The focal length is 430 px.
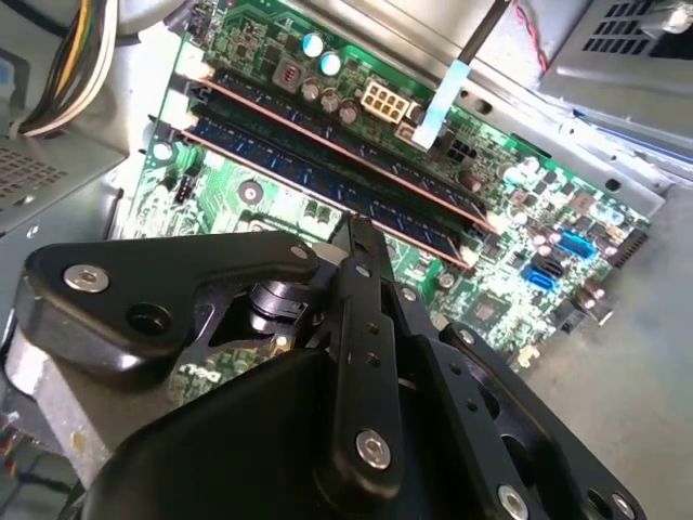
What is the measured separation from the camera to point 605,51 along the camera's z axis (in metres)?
0.16

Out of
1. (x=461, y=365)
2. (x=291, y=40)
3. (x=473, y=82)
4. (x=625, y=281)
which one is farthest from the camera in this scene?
(x=625, y=281)

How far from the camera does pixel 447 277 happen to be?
0.23 m

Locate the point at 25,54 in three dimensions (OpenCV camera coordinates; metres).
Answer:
(-0.138, -0.088, 0.183)

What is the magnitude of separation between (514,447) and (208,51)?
0.593 feet

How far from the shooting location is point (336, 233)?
0.515 ft

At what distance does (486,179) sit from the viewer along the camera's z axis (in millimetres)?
208

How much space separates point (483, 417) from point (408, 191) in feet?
0.45

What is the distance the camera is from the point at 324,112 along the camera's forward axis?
18.2 centimetres

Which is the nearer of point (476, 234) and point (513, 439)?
point (513, 439)

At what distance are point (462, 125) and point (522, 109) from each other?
35 millimetres

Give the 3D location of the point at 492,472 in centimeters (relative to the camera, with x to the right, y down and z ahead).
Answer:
(2.3, 3.4, 6.7)

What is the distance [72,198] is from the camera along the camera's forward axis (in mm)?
163

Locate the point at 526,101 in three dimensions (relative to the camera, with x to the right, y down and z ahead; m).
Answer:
(0.087, -0.076, 0.205)

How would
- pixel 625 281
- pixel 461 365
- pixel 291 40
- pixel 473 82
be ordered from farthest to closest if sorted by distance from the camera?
1. pixel 625 281
2. pixel 473 82
3. pixel 291 40
4. pixel 461 365

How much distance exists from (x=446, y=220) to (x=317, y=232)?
0.214 feet

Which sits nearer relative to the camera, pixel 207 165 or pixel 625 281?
pixel 207 165

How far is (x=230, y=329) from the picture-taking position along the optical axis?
101 mm

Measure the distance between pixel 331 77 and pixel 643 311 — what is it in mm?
189

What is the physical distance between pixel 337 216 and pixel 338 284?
0.356ft

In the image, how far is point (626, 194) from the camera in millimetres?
225

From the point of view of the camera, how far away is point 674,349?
0.19 meters
